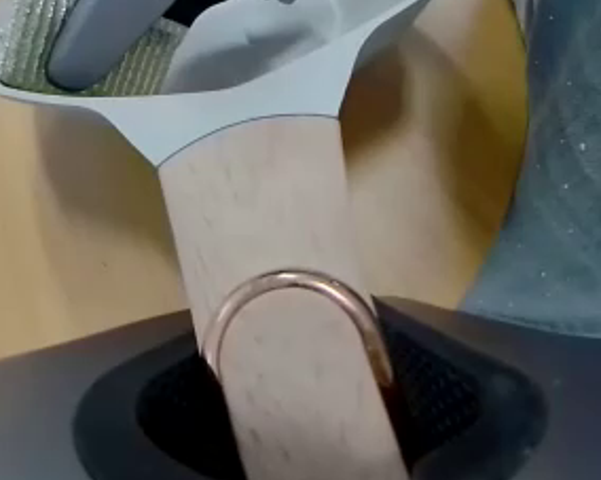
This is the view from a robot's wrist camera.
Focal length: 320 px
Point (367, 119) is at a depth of 0.189 meters.
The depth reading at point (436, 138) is 0.182 meters.
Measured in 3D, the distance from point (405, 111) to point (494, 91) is 0.071 meters.
